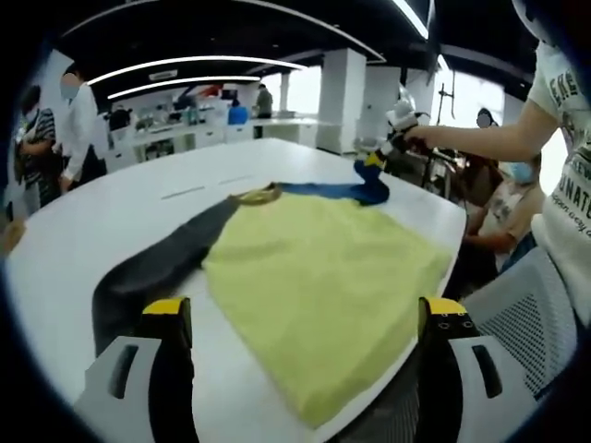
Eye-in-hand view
What's the distance to the point at (x=338, y=142) from the camera position, in m? No need to be exact.
=> 3.8 m.
Let me know the depth of the point at (x=342, y=266). Use m. No need to be exact.
=> 0.3 m.
Does the point at (x=367, y=347) appear deeper in the image than the point at (x=378, y=76)? Return a boolean.
=> False
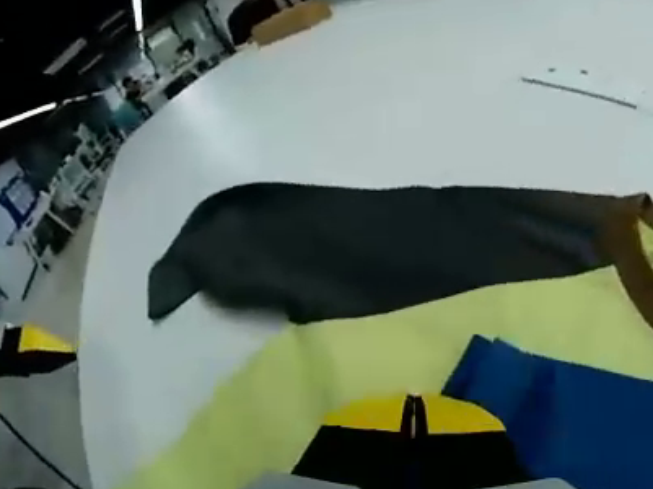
What's the distance to the point at (x=512, y=17) from the camera position, in m? No need to be exact.
=> 0.4 m.
Let me know the depth of the point at (x=204, y=25). Use m. No need to be exact.
=> 4.4 m.
Does the point at (x=632, y=59) appear deeper in the image than the point at (x=170, y=33)? Return a boolean.
=> False
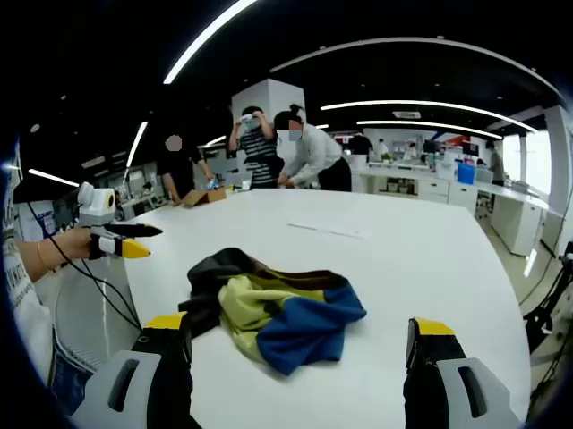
What's the distance to the point at (x=269, y=175) from the camera position, in m? No need to be exact.
=> 1.7 m.
Let me know the depth of the point at (x=204, y=236). Use m. No need to be exact.
=> 0.7 m.
Does the point at (x=153, y=324) appear deeper in the image than the point at (x=428, y=236)? Return a boolean.
=> False
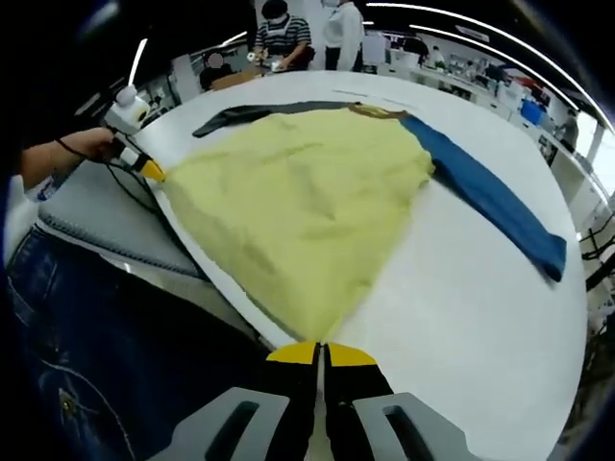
What's the distance to the point at (x=470, y=211) from the camera position, in m? No need to be exact.
=> 0.2 m.
Let me know the depth of the point at (x=268, y=135). Use m. No need to be exact.
=> 0.3 m.
Does the point at (x=218, y=244) appear deeper in the image than the point at (x=364, y=159)? Return a boolean.
=> False
